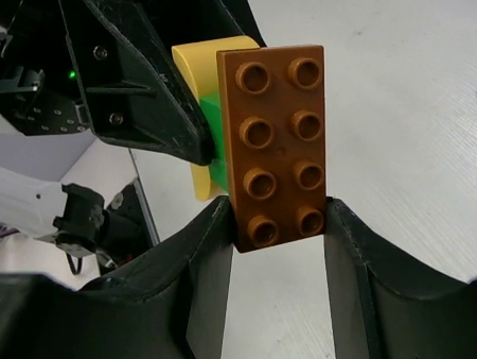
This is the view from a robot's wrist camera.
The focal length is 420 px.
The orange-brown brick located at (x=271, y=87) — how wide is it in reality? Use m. 0.032
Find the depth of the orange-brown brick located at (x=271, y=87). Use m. 0.128
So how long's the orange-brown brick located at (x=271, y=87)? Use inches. 2.4
